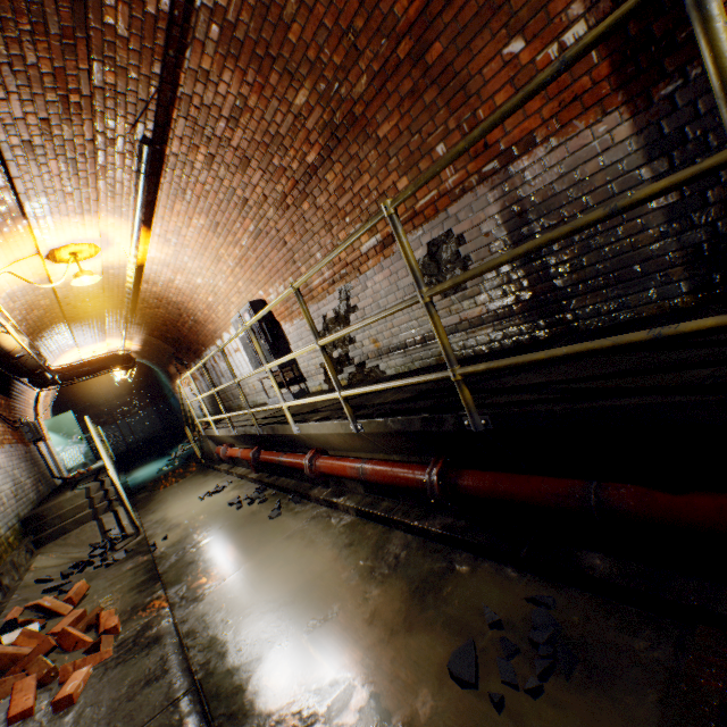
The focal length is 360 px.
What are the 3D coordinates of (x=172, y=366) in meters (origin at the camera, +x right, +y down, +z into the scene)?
(-7.69, 0.11, 14.61)

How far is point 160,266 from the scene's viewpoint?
291 inches

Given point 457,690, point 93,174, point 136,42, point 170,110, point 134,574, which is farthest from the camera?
point 93,174

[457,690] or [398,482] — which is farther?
[398,482]

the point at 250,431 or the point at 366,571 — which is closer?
the point at 366,571

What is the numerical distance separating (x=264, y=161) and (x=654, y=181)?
150 inches

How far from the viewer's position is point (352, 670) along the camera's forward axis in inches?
77.4

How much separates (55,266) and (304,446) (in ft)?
18.2

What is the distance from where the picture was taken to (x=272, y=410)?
639cm

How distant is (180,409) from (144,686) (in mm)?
17540

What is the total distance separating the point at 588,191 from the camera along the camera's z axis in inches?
95.7

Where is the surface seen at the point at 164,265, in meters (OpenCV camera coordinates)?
(-4.01, -1.98, 7.31)

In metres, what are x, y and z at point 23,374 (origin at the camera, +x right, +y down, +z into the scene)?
(-7.21, 0.23, 7.70)

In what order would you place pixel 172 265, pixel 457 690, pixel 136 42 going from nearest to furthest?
pixel 457 690
pixel 136 42
pixel 172 265

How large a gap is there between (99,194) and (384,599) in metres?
6.10

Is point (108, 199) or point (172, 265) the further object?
point (172, 265)

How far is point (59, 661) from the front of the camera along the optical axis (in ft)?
9.30

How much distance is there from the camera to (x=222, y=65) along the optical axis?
338cm

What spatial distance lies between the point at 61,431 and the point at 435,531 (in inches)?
597

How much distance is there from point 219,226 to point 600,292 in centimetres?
525

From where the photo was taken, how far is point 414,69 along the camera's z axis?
9.32 ft

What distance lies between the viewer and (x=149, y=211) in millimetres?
5633

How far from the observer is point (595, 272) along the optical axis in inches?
102
